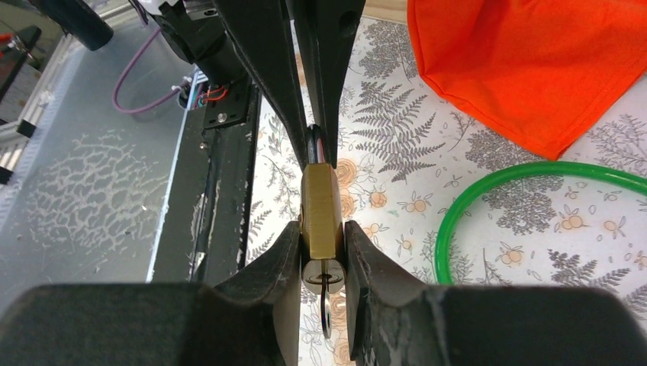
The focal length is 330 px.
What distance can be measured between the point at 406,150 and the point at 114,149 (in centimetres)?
47.3

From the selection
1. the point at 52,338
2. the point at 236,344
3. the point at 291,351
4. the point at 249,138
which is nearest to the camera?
the point at 52,338

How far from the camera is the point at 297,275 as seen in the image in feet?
0.380

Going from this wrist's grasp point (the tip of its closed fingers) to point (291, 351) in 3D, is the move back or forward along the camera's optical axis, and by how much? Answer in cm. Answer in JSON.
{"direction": "back", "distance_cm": 4.5}

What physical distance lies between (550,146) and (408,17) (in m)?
0.186

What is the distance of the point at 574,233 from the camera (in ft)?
0.920

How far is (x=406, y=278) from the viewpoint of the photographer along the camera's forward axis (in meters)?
0.083

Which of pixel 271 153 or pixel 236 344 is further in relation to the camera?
pixel 271 153

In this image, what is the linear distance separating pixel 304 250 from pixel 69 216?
54.2 cm

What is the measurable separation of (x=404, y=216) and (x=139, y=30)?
70.5 cm

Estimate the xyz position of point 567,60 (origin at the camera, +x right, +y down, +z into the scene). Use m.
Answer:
(0.246, -0.129, 0.333)

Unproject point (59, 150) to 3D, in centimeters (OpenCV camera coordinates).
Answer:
(-48.5, -6.6, 59.3)

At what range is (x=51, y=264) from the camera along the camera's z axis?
46.4 centimetres

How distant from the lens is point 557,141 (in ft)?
1.024

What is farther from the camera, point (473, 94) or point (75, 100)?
point (75, 100)

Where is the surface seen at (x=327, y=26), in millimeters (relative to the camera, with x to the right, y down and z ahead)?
(0, -54, 111)

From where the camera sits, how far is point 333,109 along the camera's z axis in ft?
0.463

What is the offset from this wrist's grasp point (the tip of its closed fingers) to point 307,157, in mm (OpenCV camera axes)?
(-8, -32, 7)

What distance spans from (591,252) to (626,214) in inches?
1.78

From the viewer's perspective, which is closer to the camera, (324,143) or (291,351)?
(291,351)

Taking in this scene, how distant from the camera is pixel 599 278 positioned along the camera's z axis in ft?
0.856

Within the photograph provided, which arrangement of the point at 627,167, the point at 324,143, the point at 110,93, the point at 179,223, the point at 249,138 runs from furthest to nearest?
the point at 110,93, the point at 249,138, the point at 179,223, the point at 627,167, the point at 324,143

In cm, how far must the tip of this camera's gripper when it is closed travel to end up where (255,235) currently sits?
25.0

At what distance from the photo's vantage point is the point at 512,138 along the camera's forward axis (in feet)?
1.079

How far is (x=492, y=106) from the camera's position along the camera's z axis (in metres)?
0.349

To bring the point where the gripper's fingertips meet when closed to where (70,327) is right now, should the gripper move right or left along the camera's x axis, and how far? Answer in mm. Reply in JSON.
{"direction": "left", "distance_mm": 24}

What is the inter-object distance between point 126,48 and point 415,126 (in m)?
0.644
